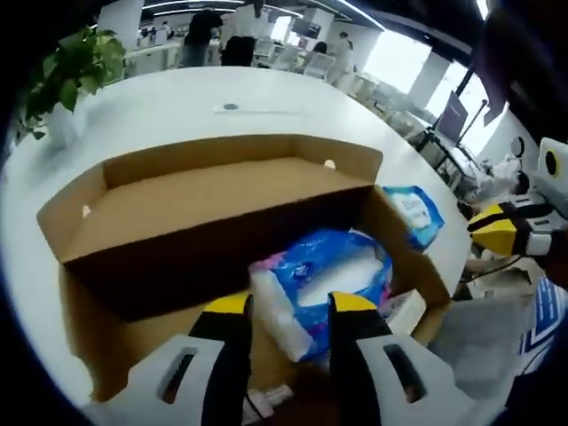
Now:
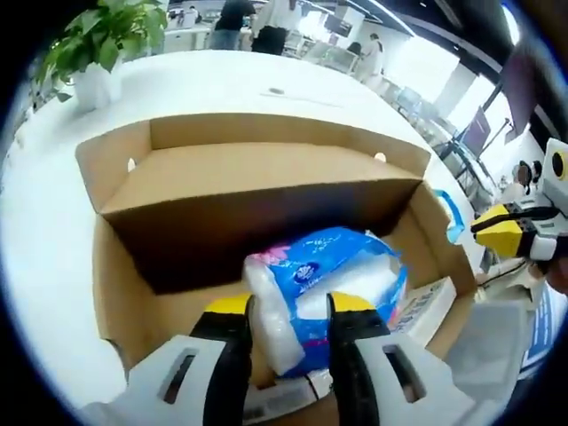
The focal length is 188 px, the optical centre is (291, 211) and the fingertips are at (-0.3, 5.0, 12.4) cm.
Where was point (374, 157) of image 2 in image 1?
[324, 165]
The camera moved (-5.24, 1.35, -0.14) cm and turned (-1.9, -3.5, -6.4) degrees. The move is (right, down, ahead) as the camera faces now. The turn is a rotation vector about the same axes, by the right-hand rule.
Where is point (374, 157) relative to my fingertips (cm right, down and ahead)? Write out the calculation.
In image 1: (324, 165)
Lens distortion: too large to triangulate
Depth by eye ≈ 24.9 cm
Right of the camera ≈ 12.3 cm
Down from the camera ≈ -8.0 cm
Offset = (right, down, depth) - fingertips = (12.3, -8.0, 24.9) - (-0.3, 5.0, 12.4) = (12.6, -13.0, 12.5) cm
Between the fingers? no
